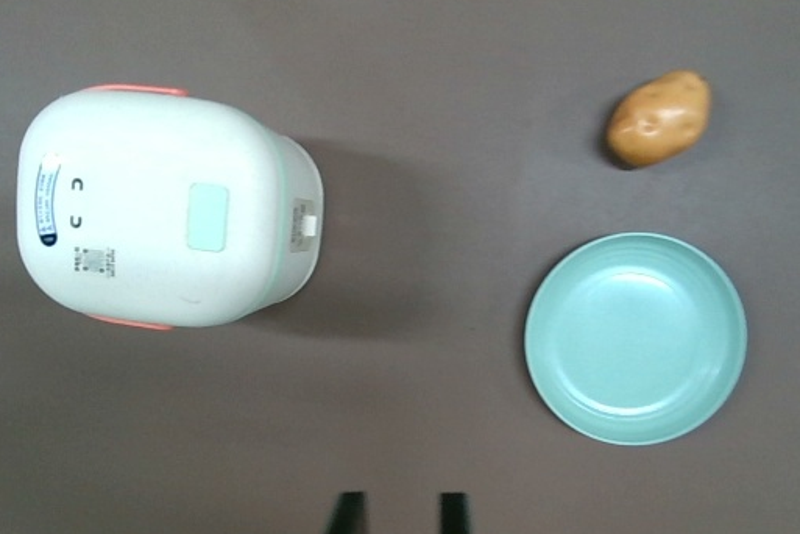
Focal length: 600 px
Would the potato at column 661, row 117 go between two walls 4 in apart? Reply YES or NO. YES.
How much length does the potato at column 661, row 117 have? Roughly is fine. Roughly 4 in.
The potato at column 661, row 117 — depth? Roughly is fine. Roughly 20 in.
